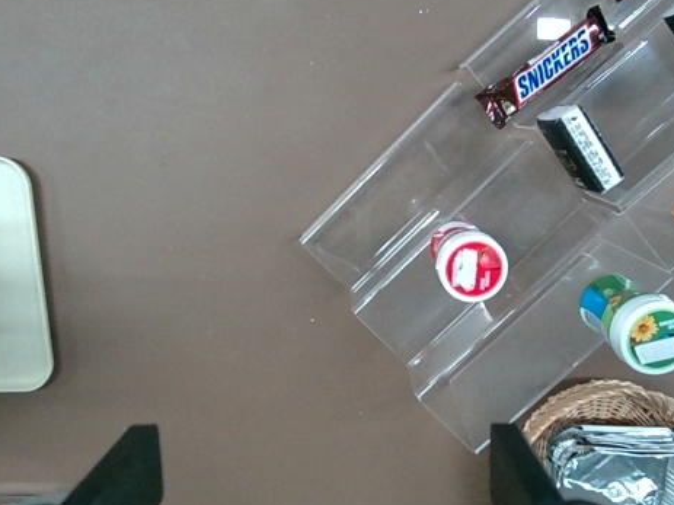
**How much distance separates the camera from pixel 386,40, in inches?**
The depth is 22.0in.

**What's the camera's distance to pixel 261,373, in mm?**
Around 636mm.

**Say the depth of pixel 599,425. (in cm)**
Close to 58.6cm.

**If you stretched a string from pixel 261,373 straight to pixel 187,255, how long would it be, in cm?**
Close to 15.0cm.

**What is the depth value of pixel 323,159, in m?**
Looks like 0.585m.

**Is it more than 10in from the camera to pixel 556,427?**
yes

